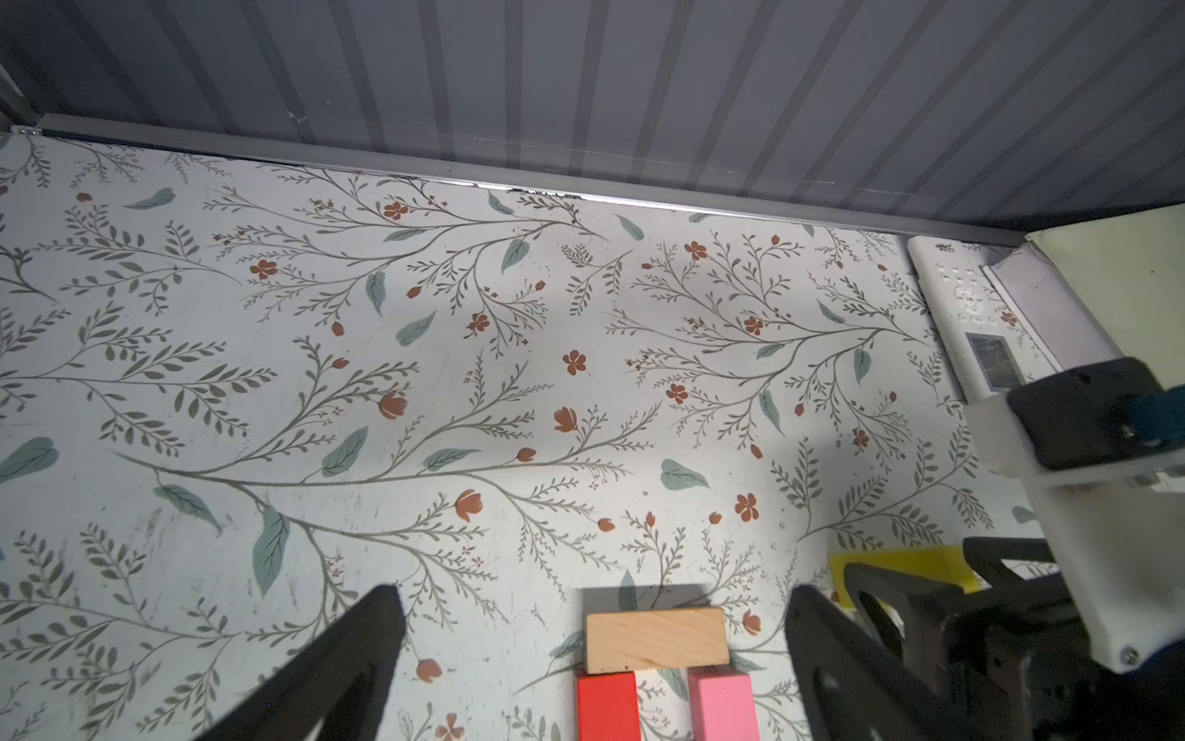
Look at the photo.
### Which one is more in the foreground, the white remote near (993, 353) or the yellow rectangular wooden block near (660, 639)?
the yellow rectangular wooden block

